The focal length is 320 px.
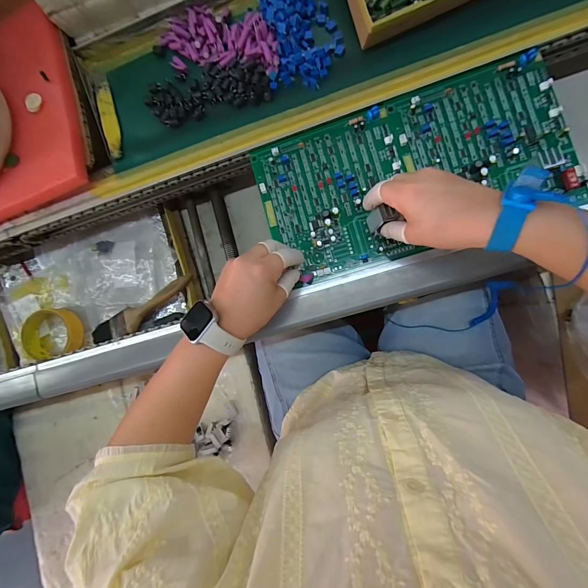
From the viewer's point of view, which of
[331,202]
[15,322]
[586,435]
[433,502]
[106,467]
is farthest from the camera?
[15,322]

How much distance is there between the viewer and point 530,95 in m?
0.36

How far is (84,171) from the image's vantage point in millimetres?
414

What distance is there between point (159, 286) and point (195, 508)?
1.114 feet

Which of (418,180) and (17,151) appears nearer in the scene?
(418,180)

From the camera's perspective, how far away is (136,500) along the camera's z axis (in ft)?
0.90

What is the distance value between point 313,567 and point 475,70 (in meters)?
0.51

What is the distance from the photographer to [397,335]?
21.93 inches

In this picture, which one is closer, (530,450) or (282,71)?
(530,450)

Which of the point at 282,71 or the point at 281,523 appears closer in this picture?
the point at 281,523

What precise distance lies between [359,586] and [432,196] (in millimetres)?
282

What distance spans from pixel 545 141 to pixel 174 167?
0.45 metres

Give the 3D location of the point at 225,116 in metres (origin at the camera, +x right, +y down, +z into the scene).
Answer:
(-0.090, -0.232, 0.415)

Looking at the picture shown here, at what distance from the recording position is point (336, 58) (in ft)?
1.29

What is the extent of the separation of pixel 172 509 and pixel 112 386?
19.78 inches

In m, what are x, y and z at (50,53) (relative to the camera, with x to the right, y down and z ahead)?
(-0.328, -0.324, 0.427)

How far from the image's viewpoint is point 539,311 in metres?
0.59

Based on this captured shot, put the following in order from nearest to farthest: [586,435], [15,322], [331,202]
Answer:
[586,435]
[331,202]
[15,322]

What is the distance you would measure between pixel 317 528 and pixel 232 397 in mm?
438

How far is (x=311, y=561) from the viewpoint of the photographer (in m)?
0.21

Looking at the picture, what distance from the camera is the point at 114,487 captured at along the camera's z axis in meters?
0.28

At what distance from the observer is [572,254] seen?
0.25 m

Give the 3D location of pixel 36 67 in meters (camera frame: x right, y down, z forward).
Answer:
(-0.338, -0.298, 0.417)
